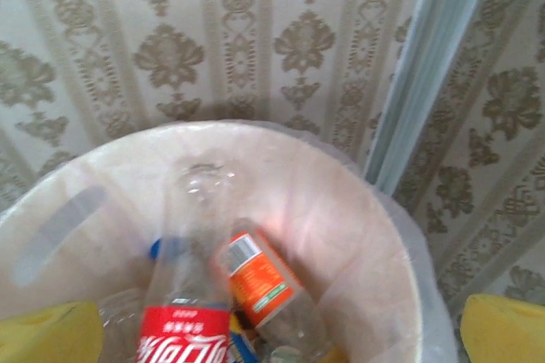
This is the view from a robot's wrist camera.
1. Suppose the robot wants the red-labelled bottle at column 182, row 325 to leave its view as fast as possible. Should it rotate the camera right or left?
Right
2. If the camera were level and pointing due south, would the red-labelled bottle at column 182, row 325 be toward the west or east?
East
